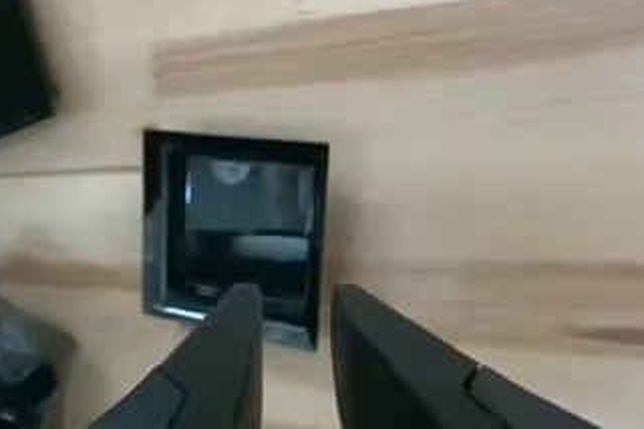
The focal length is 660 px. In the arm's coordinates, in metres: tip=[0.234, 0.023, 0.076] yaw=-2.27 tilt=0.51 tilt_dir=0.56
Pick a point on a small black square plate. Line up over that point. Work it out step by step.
Small black square plate: at (234, 212)
Where the gripper would land: (432, 211)
Gap right in the picture ≈ -0.057 m
Gap up in the picture ≈ -0.004 m
Picture right, in the arm's axes = (cos(yaw), sin(yaw)) = (cos(-2.27), sin(-2.27)) = (-0.644, -0.765)
Picture up, in the arm's axes = (-sin(yaw), cos(yaw)) = (0.765, -0.644)
Move = gap right × picture right + gap up × picture up = -0.057 × (-0.644, -0.765) + (-0.004) × (0.765, -0.644) = (0.034, 0.046) m
New position = tip + move = (0.234, 0.023) + (0.034, 0.046) = (0.268, 0.069) m
Distance to move = √(0.034² + 0.046²) = 0.057 m
Lined up to begin with (within 0.02 m)? 0.057 ≥ 0.02, so no
